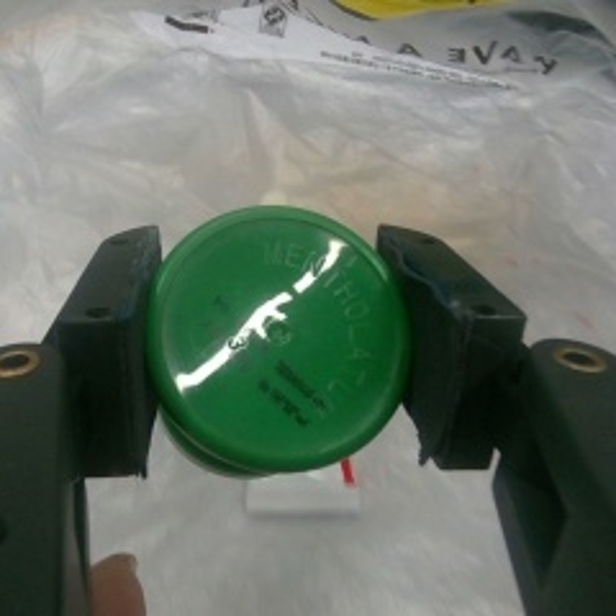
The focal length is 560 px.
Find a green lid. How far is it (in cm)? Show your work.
Location: (278, 324)
Edge pixels: (279, 209), (279, 470)
Span in the image = 470 − 209 = 261 px
Physical span ≈ 3.6 cm
Distance from the camera = focal length × physical span ÷ span in the image = 560 × 3.6 ÷ 261 = 7.7 cm
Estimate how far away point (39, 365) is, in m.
0.06
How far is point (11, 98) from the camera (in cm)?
30.1
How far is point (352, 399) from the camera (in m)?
0.07
